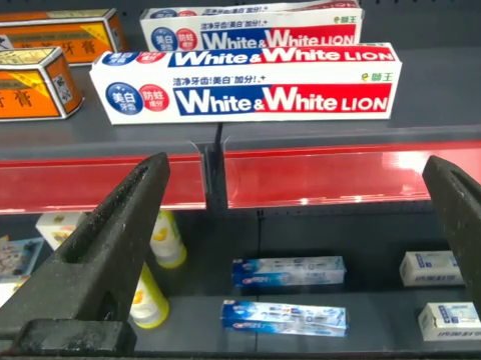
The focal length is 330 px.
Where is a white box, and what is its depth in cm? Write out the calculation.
Position in the image: (246, 90)
Opposite edges: (94, 87), (398, 81)
Span in the image = √((398 - 94)² + (87 - 81)²) = 304 px
Physical span ≈ 20.8 cm
Depth = focal length × physical span / span in the image = 330 × 20.8 / 304 = 22.6 cm
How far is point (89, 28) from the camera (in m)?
0.308
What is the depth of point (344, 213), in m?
0.709
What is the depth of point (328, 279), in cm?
59.4
